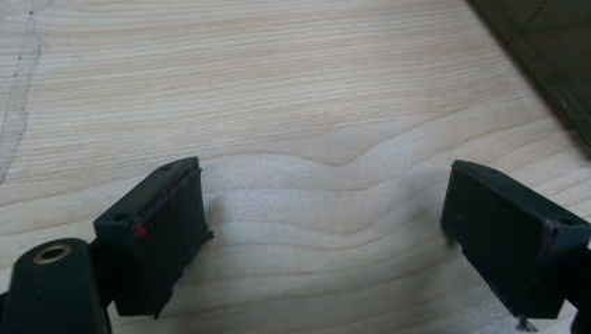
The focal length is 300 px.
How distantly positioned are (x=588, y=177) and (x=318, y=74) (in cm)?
10.8

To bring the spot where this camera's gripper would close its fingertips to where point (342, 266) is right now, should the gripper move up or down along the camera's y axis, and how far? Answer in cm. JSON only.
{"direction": "down", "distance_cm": 2.4}

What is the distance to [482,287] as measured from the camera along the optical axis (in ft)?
0.300

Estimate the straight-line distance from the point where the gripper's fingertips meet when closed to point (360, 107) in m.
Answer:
0.037

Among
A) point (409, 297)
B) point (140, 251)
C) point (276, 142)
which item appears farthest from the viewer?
point (276, 142)

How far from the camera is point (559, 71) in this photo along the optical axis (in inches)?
4.84

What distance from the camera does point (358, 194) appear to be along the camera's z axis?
105mm

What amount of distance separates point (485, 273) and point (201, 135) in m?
0.101

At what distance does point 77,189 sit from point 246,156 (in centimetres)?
6.1

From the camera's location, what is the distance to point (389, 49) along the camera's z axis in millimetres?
137

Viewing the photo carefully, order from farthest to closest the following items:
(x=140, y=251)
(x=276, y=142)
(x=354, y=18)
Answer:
(x=354, y=18) > (x=276, y=142) > (x=140, y=251)

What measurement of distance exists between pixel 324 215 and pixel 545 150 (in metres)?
0.089

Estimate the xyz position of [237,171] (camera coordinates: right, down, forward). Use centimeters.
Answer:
(-2.1, 0.2, 10.9)

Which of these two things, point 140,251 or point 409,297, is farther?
point 409,297

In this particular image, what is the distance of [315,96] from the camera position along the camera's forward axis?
125mm

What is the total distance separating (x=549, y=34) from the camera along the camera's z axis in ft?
0.414

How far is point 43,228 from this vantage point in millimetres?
101

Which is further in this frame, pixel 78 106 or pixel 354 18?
pixel 354 18

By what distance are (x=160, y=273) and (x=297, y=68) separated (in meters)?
0.098

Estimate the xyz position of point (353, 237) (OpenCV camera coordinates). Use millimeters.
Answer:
(19, 23, 98)

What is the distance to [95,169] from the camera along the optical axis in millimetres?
111

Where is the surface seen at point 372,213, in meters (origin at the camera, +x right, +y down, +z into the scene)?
(0.026, 0.016, 0.102)

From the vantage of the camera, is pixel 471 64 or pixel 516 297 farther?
pixel 471 64

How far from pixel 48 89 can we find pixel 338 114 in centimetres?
12.2

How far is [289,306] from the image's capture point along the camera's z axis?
0.292 feet

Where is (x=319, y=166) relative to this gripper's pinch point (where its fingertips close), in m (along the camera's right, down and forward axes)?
(-0.001, -0.008, -0.003)

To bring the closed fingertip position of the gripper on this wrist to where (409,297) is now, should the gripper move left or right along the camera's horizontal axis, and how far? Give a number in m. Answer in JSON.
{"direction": "right", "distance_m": 0.024}
